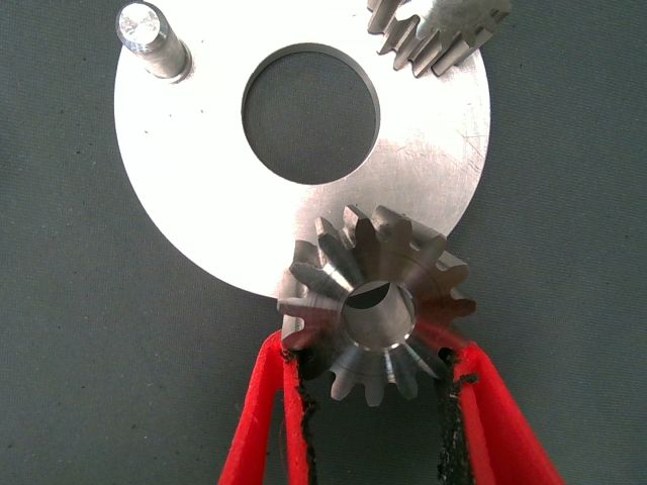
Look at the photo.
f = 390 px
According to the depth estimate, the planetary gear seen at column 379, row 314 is 96 mm from the camera.
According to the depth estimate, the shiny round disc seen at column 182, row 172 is 137 mm from the camera.
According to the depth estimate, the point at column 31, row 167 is 135 mm from the camera.
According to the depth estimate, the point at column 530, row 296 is 163 mm from the camera.
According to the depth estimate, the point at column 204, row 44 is 133 mm from the camera.
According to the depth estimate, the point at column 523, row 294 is 163 mm from the camera.
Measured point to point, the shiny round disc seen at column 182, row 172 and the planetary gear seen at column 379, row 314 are 87 mm apart.
